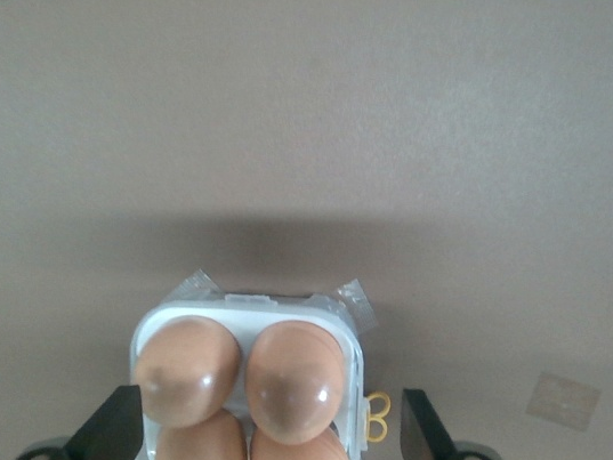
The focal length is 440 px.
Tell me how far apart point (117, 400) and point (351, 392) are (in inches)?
3.91

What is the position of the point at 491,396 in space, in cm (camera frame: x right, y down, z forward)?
(9.1, 8.2, 21.5)

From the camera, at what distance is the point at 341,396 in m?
0.178

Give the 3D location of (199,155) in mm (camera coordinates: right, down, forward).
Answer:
(-53, -37, 219)

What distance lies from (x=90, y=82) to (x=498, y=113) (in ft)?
0.650

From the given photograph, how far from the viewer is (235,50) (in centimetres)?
21.2

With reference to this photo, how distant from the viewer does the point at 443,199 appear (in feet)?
0.683

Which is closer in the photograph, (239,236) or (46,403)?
(239,236)

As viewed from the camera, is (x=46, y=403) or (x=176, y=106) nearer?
(x=176, y=106)

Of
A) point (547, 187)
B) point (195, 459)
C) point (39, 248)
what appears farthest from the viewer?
point (39, 248)

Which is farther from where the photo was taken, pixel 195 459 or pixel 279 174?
pixel 279 174

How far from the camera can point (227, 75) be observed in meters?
0.214

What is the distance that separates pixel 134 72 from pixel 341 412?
0.190 meters

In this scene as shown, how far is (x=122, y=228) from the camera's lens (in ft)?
0.747

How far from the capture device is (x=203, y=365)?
0.178 metres

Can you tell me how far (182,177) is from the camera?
221mm

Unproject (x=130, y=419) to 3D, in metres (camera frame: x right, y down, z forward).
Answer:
(-0.056, 0.060, 0.139)

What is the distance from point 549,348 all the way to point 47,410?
10.56 inches

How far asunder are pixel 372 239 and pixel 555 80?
0.108m

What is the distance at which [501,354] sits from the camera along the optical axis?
212 millimetres

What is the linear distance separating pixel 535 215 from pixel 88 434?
0.197 meters

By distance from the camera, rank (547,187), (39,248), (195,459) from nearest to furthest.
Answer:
(195,459), (547,187), (39,248)

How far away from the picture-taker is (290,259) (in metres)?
0.219
